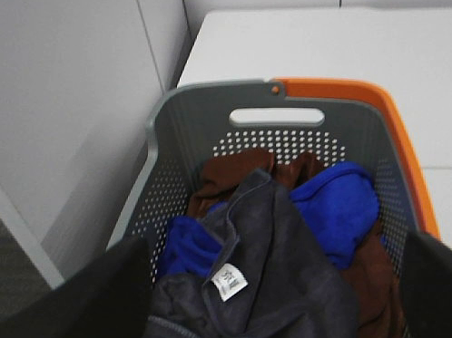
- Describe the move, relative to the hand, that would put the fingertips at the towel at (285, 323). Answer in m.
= right 0.012, down 0.193, forward 0.193
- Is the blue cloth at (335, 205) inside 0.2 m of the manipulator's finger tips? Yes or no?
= no
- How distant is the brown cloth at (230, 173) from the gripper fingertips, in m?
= 0.440
